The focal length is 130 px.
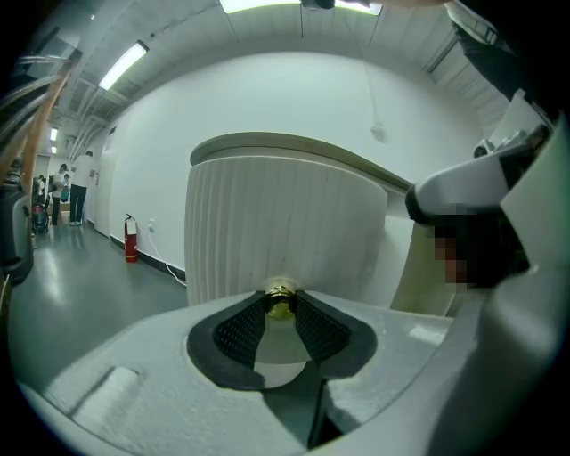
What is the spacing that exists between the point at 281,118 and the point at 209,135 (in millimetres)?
560

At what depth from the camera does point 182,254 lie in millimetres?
944

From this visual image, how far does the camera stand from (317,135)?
0.754 meters

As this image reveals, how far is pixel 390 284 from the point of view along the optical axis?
2.613 feet

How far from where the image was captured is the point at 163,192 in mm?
921

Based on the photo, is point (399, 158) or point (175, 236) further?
point (175, 236)

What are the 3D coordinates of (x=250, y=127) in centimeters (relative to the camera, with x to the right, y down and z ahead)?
(-23.3, -68.9, 79.8)

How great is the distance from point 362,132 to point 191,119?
4.493ft

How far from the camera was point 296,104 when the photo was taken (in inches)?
29.40

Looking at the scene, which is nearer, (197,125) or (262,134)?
(262,134)

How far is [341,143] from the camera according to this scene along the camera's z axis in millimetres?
742

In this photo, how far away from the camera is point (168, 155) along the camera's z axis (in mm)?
892

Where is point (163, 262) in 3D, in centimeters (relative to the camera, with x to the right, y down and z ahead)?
(-111.2, 32.9, 97.0)

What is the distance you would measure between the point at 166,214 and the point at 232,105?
104.1 centimetres

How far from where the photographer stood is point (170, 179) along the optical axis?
2.966ft

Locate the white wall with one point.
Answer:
(267, 97)

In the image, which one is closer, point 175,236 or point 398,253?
point 398,253

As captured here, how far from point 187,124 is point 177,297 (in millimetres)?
1418
